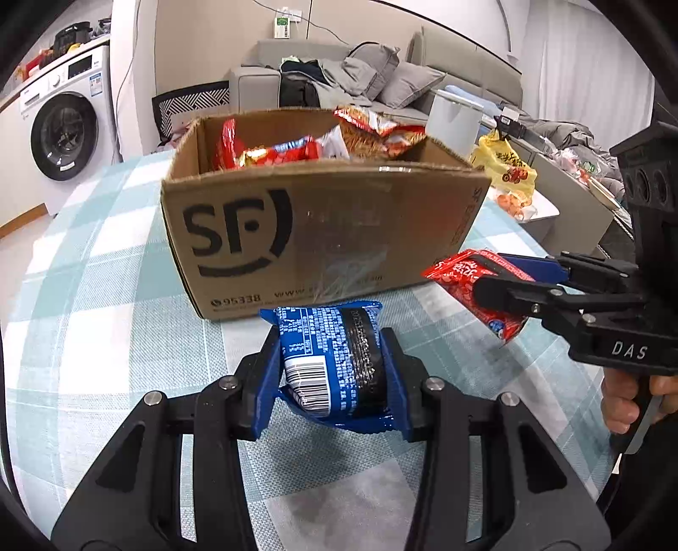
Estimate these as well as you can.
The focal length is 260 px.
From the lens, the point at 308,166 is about 0.116 m away.
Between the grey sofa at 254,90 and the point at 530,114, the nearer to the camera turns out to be the grey sofa at 254,90.
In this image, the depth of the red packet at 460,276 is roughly 0.155 m.
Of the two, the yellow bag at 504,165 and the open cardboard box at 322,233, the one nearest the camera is the open cardboard box.
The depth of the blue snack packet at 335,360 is 0.111 m.
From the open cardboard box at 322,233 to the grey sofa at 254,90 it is 1.084 m.
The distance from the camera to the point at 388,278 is 0.189 m.
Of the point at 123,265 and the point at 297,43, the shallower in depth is the point at 123,265.
